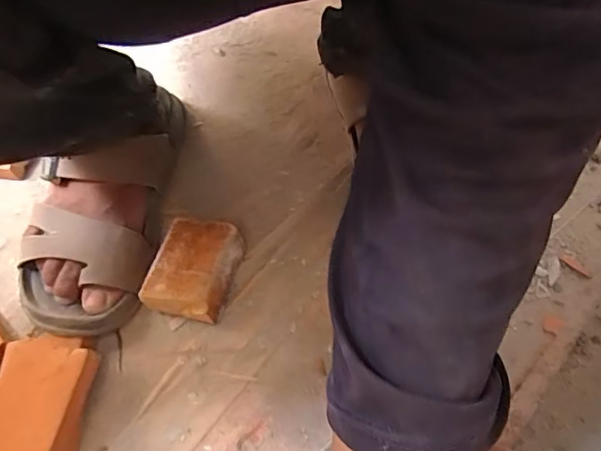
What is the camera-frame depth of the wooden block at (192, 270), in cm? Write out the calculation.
Opposite edges: (213, 220), (176, 318)
True span parallel to the image plane: about 8.4 cm
Apparent span = sqrt((213 - 176)^2 + (318 - 220)^2) = 105 px
Focal length: about 510 px
Depth = focal length * true span / apparent span = 510 * 8.4 / 105 = 40.8 cm
